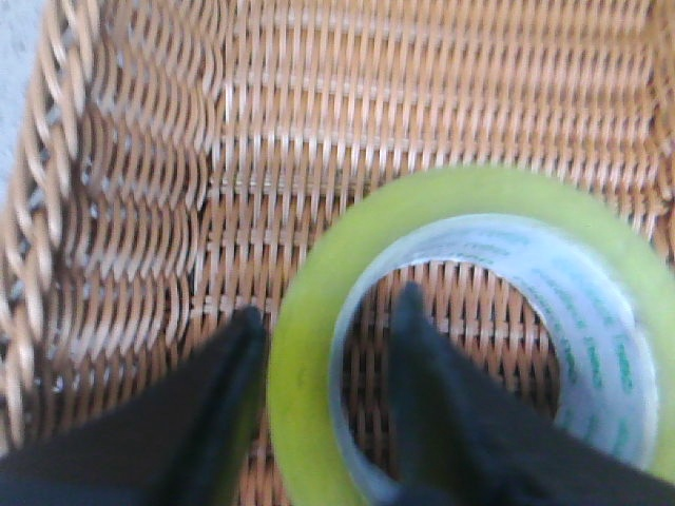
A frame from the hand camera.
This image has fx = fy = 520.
The camera sees pixel column 207, row 428 at a depth of 8.0 cm.
Relative to the camera, pixel column 217, row 240 sits at a depth of 18.5 cm.
The z-distance from the camera to pixel column 147, row 94 is 16.3 cm.
As far as I can tell, pixel column 296, row 246 is 18.7 cm from the camera.
The 3D distance between pixel column 147, row 94 and pixel column 296, row 246 comes to 7.0 cm.
Given pixel column 597, row 364 and pixel column 327, row 450, the farther one from the lens is pixel column 597, row 364.
